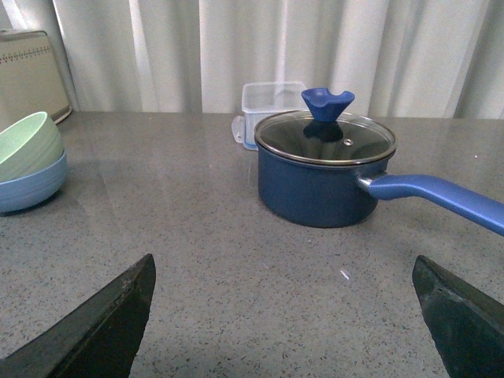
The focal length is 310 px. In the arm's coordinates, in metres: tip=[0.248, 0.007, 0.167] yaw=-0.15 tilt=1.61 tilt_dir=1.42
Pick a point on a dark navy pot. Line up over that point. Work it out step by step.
Dark navy pot: at (327, 177)
Where the gripper would land: below the image
Gap right in the image ≈ 0.067 m
Gap up in the image ≈ 0.210 m
Image right, in the arm's axes = (cos(yaw), sin(yaw)) = (cos(-0.15), sin(-0.15)) = (0.989, -0.149)
Image up, in the arm's axes = (-sin(yaw), cos(yaw)) = (0.149, 0.989)
Move = gap right × image right + gap up × image up = 0.067 × (0.989, -0.149) + 0.210 × (0.149, 0.989) = (0.098, 0.198) m
Goal = tip + move = (0.248, 0.007) + (0.098, 0.198) = (0.346, 0.205) m
Length of the move = √(0.098² + 0.198²) = 0.221 m
Lined up before the move (within 0.02 m)? 0.221 ≥ 0.02, so no
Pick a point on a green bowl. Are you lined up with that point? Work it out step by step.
Green bowl: at (29, 146)
Where the gripper would land: below the image
Gap right in the image ≈ -0.258 m
Gap up in the image ≈ 0.252 m
Image right, in the arm's axes = (cos(yaw), sin(yaw)) = (cos(-0.15), sin(-0.15)) = (0.989, -0.149)
Image up, in the arm's axes = (-sin(yaw), cos(yaw)) = (0.149, 0.989)
Move = gap right × image right + gap up × image up = -0.258 × (0.989, -0.149) + 0.252 × (0.149, 0.989) = (-0.218, 0.288) m
Goal = tip + move = (0.248, 0.007) + (-0.218, 0.288) = (0.030, 0.295) m
Length of the move = √((-0.218)² + 0.288²) = 0.361 m
Lined up (within 0.02 m)? 0.361 ≥ 0.02, so no
